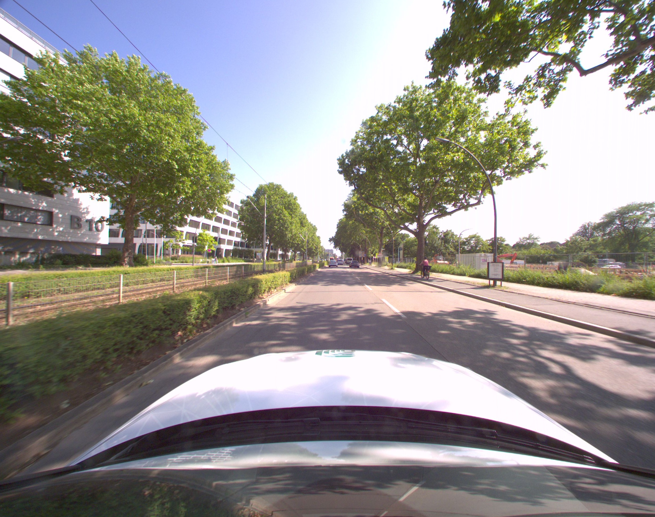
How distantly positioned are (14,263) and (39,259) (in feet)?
5.87

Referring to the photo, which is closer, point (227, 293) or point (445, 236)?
point (227, 293)

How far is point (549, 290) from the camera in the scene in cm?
1198

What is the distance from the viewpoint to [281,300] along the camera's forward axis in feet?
31.3

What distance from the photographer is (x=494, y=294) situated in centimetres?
1112

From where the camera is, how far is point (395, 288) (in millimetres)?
13872

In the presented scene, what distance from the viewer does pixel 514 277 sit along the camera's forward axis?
651 inches

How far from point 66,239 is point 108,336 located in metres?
40.5

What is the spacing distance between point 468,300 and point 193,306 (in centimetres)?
1013

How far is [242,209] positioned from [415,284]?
66604 millimetres

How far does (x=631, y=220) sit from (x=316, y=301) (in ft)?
395

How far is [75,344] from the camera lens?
257 cm

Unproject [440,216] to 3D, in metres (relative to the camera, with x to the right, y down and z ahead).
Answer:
(10.90, -4.02, 24.64)

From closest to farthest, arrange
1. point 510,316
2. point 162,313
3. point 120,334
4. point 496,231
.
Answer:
point 120,334
point 162,313
point 510,316
point 496,231

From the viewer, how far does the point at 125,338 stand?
3150mm

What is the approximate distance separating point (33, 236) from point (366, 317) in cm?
3937

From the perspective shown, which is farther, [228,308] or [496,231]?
[496,231]

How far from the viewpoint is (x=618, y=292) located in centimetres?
1028

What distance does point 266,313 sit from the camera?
23.9ft

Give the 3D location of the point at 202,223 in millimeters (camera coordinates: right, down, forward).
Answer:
(-38220, -9938, 72233)

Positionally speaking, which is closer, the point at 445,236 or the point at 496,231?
the point at 496,231

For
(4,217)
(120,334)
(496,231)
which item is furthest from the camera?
(4,217)

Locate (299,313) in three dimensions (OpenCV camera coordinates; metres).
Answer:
(-0.95, 1.62, 7.15)
